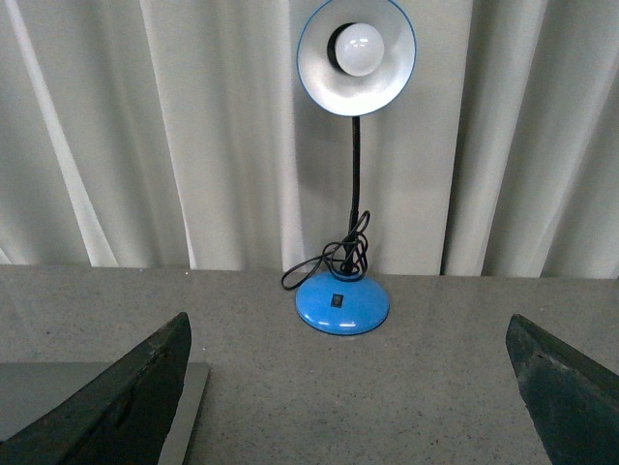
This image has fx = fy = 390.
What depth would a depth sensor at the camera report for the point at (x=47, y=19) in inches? Approximately 18.2 inches.
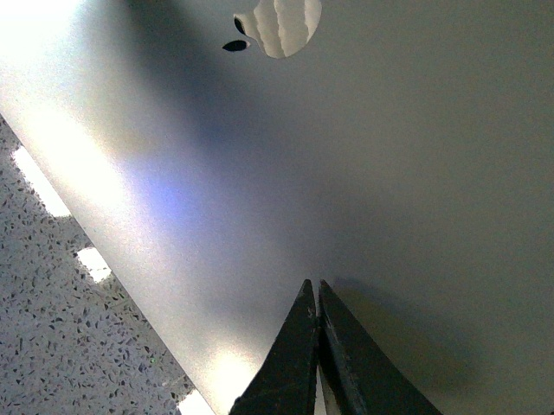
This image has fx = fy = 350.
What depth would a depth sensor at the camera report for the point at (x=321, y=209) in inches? Approximately 4.4 inches.
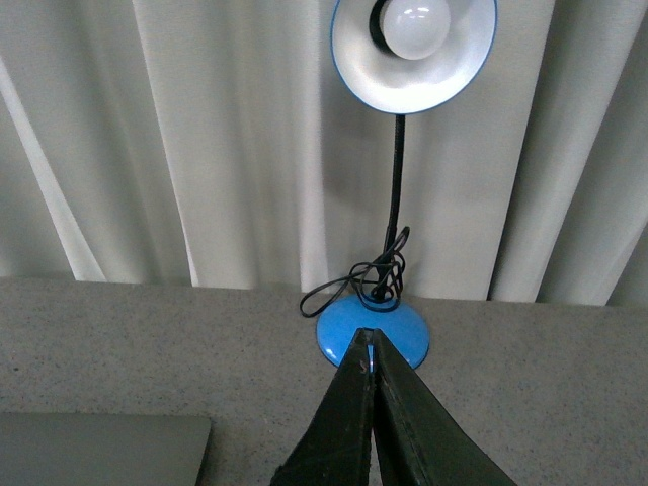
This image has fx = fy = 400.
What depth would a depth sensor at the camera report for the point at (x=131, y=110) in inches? Approximately 19.1 inches.
